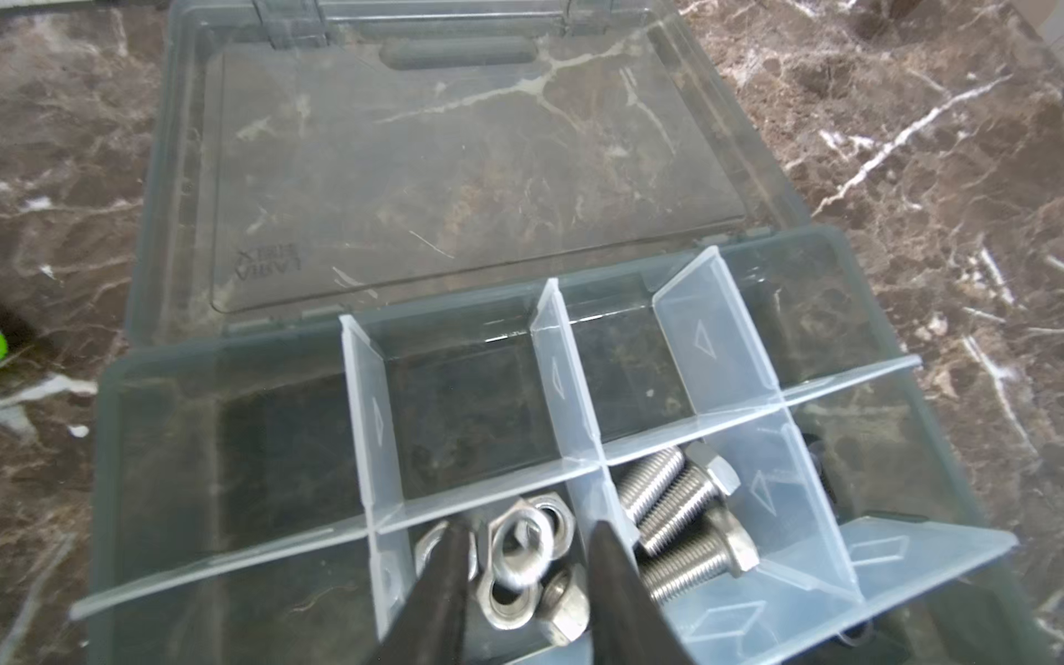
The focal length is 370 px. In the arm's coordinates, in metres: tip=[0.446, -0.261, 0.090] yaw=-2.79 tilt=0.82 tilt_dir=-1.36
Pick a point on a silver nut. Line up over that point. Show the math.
Silver nut: at (563, 613)
Going straight down, the gripper lands at: (502, 519)
Offset right in the picture ≈ 0.022 m
Offset up in the picture ≈ -0.029 m
Picture right, in the arm's axes = (cos(yaw), sin(yaw)) = (cos(-2.79), sin(-2.79)) = (-0.939, -0.344)
Picture up, in the arm's axes = (-sin(yaw), cos(yaw)) = (0.344, -0.939)
Move = offset right * picture right + offset up * picture up = 0.022 * (-0.939, -0.344) + (-0.029) * (0.344, -0.939) = (-0.031, 0.020) m
Goal = tip + move = (0.446, -0.261) + (-0.031, 0.020) = (0.415, -0.241) m
Length of the move = sqrt((-0.031)^2 + 0.020^2) = 0.037 m
Already lined up (within 0.02 m)? 0.037 >= 0.02, so no
